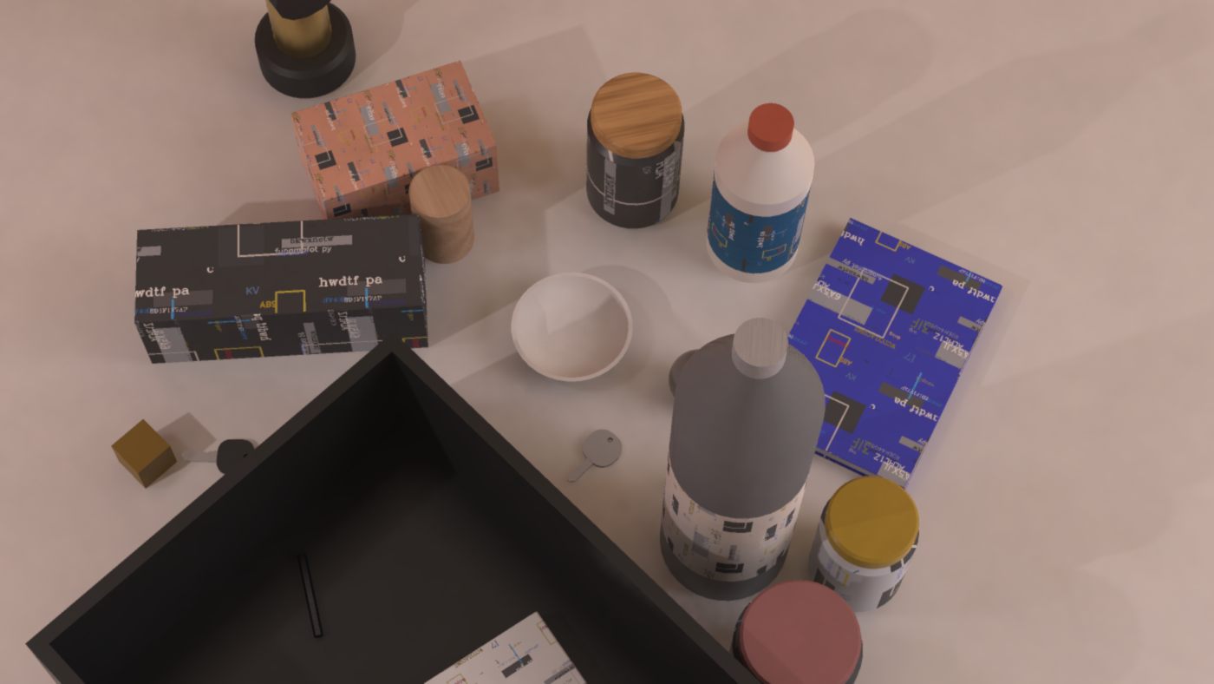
Input: Estimate depth: the key at column 223, row 454.
A) 3.06m
B) 0.68m
C) 1.44m
D) 6.51m
Output: C) 1.44m
Input: What's the distance to the bottle at column 760, row 196 from the camera position?
A) 1.40m
B) 2.51m
Output: A) 1.40m
Input: Let me know the depth of the book at column 888, row 347.
A) 3.90m
B) 0.91m
C) 1.47m
D) 2.40m
Output: C) 1.47m
Input: How far is the surface at column 299, row 450 from where the picture was taken?
A) 2.45m
B) 1.35m
C) 0.74m
Output: B) 1.35m
Input: Estimate depth: the surface at column 324, row 338.
A) 2.40m
B) 1.46m
C) 3.94m
D) 0.89m
Output: B) 1.46m
